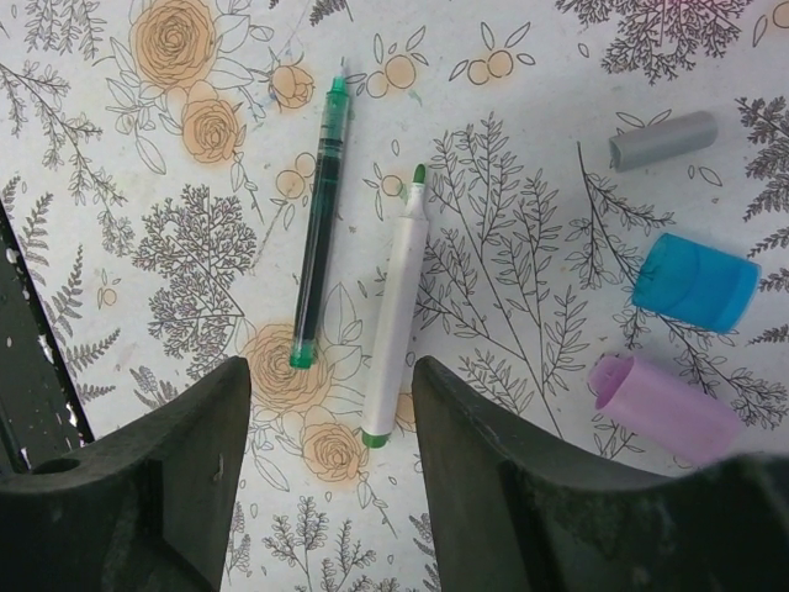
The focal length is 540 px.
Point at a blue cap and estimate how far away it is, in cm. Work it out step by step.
Location: (695, 283)
Edge pixels: (683, 321), (708, 246)
Span in pixels = √((708 − 683)² + (321 − 246)²) = 79 px
Actual span ≈ 2.6 cm
Depth = focal length × actual span / span in pixels = 540 × 2.6 / 79 = 17.8 cm
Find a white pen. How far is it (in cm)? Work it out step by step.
Location: (413, 225)
Edge pixels: (373, 446), (422, 164)
Span in pixels = √((422 − 373)² + (446 − 164)²) = 286 px
Actual span ≈ 11.1 cm
Depth = focal length × actual span / span in pixels = 540 × 11.1 / 286 = 21.0 cm
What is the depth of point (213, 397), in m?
0.108
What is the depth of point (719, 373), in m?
0.189
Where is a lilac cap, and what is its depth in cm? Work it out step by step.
Location: (645, 400)
Edge pixels: (646, 435), (677, 380)
Span in pixels = √((677 − 646)² + (435 − 380)²) = 63 px
Actual span ≈ 2.1 cm
Depth = focal length × actual span / span in pixels = 540 × 2.1 / 63 = 18.0 cm
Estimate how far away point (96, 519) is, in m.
0.055
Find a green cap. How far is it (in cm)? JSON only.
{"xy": [372, 440], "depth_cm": 21.3}
